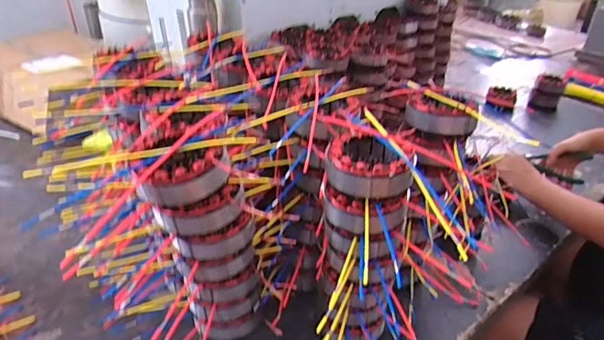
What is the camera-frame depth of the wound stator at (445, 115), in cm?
55.9
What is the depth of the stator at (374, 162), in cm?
44.2
